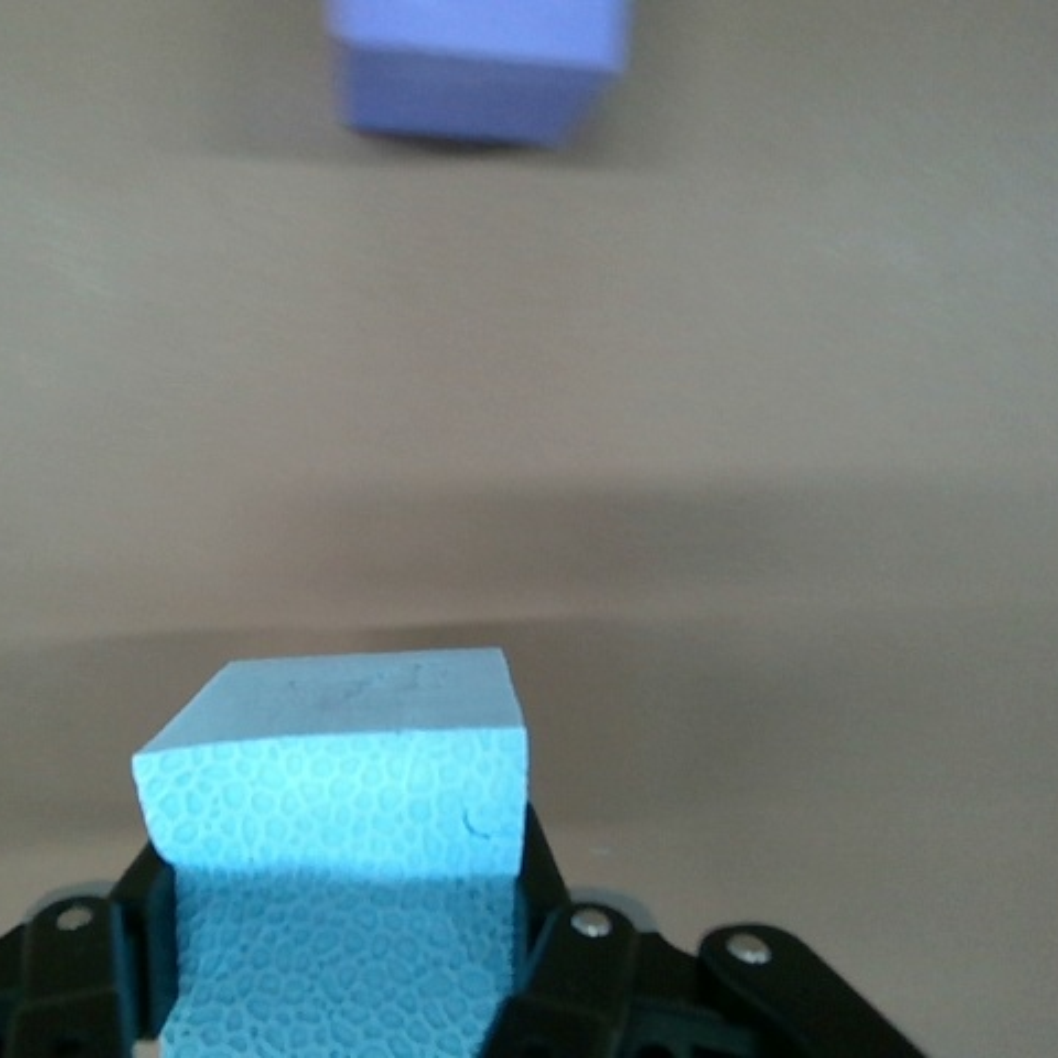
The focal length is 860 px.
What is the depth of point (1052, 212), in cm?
26.0
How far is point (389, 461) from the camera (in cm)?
25.5
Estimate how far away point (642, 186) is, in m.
0.25
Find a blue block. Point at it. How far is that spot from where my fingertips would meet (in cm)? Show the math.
Where the fingertips would meet: pixel (361, 843), depth ≈ 16.4 cm
Blue block: pixel (497, 71), depth ≈ 18.9 cm
Forward = object depth − fingertip depth = 18.9 − 16.4 = 2.5 cm
Right of the fingertips ≈ 2.8 cm
Down from the fingertips ≈ -16.3 cm
Total distance = √(forward² + right² + down²) = √(2.5² + 2.8² + (-16.3)²) = 16.7 cm
